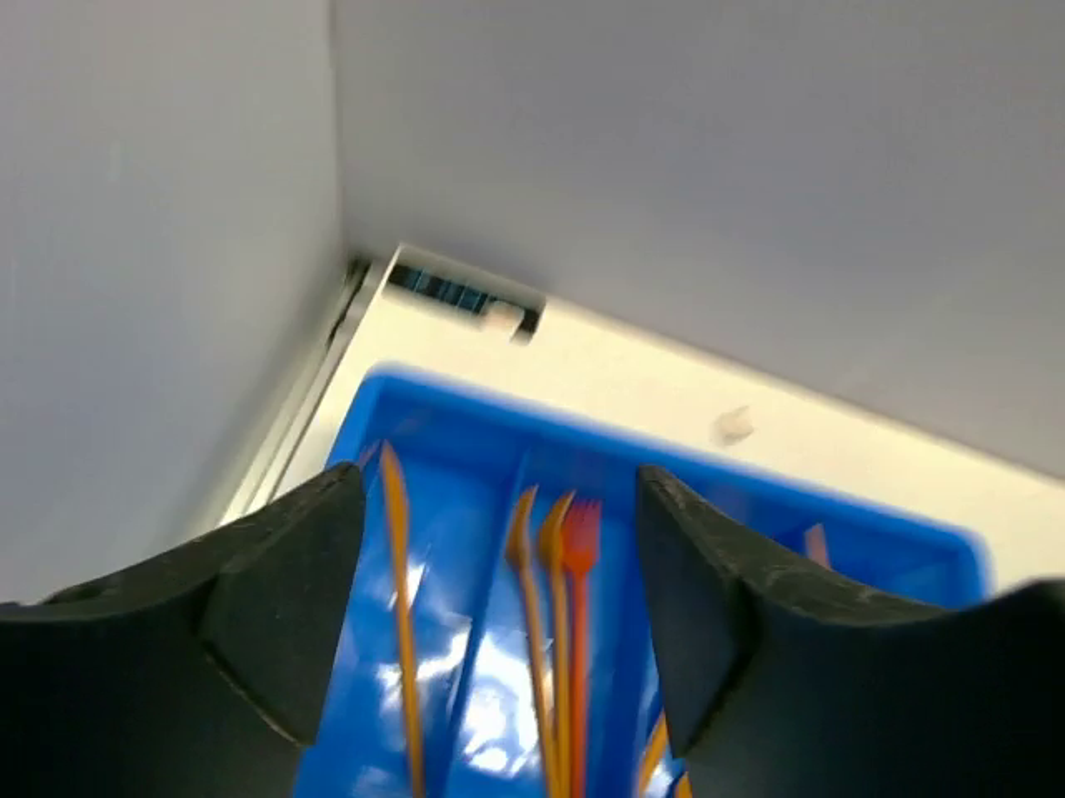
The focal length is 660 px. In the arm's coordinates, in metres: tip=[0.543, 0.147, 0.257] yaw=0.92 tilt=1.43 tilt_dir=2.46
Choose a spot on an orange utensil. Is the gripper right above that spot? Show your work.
Orange utensil: pixel (396, 511)
Spot straight below the gripper: (417, 658)
Error right in the picture: about -0.018 m
Error up in the picture: about 0.080 m
Picture right, in the arm's axes = (cos(yaw), sin(yaw)) = (cos(0.92), sin(0.92)) = (0.606, 0.796)
Picture up, in the arm's axes = (-sin(yaw), cos(yaw)) = (-0.796, 0.606)
Move = error right * picture right + error up * picture up = -0.018 * (0.606, 0.796) + 0.080 * (-0.796, 0.606) = (-0.075, 0.034) m
Target = tip + move = (0.543, 0.147) + (-0.075, 0.034) = (0.468, 0.181) m
Length of the move = sqrt((-0.075)^2 + 0.034^2) = 0.082 m
Lined up (within 0.02 m)? 0.082 >= 0.02, so no
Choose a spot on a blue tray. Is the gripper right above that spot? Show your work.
Blue tray: pixel (471, 449)
Spot straight below the gripper: (417, 658)
Error right in the picture: about 0.019 m
Error up in the picture: about 0.109 m
Picture right, in the arm's axes = (cos(yaw), sin(yaw)) = (cos(0.92), sin(0.92)) = (0.606, 0.796)
Picture up, in the arm's axes = (-sin(yaw), cos(yaw)) = (-0.796, 0.606)
Move = error right * picture right + error up * picture up = 0.019 * (0.606, 0.796) + 0.109 * (-0.796, 0.606) = (-0.075, 0.081) m
Target = tip + move = (0.543, 0.147) + (-0.075, 0.081) = (0.468, 0.228) m
Length of the move = sqrt((-0.075)^2 + 0.081^2) = 0.110 m
Lined up (within 0.02 m)? 0.110 >= 0.02, so no
